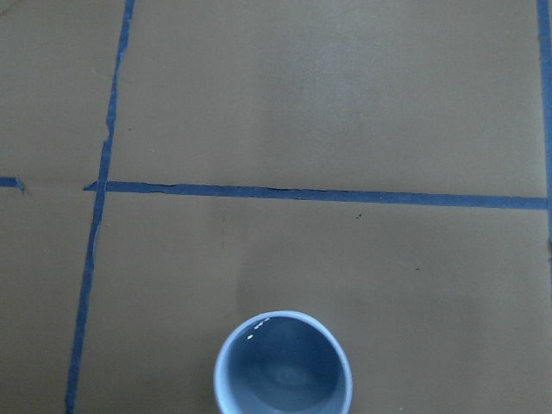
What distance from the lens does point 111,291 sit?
0.359 meters

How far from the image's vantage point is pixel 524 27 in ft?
1.182

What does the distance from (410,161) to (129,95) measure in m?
0.275

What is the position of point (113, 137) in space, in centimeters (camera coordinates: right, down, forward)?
(-15.8, -6.6, 38.6)

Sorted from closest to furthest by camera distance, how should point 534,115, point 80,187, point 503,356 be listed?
point 503,356 < point 534,115 < point 80,187

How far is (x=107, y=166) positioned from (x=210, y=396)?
229 millimetres

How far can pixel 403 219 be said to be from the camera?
0.342 meters

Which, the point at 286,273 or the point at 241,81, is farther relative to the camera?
the point at 241,81

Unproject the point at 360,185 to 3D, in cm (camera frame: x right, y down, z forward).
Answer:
(7.3, -1.8, 35.1)

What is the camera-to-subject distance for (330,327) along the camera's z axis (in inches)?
13.10

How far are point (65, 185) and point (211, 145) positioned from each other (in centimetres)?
14.7

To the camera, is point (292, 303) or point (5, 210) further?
point (5, 210)

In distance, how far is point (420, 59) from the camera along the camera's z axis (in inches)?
14.41

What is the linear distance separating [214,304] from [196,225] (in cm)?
7.2

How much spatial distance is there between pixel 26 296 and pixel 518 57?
0.498 metres

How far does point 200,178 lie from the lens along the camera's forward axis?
1.210 feet

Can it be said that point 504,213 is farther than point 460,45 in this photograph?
No

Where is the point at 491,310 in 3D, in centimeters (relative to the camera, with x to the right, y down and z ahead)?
(17.3, 8.4, 32.2)

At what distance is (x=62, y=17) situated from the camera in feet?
1.371

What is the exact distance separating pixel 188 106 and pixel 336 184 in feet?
0.527

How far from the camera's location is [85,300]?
0.360m

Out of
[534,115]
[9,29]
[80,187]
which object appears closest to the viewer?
[534,115]

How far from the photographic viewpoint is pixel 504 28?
0.362 m
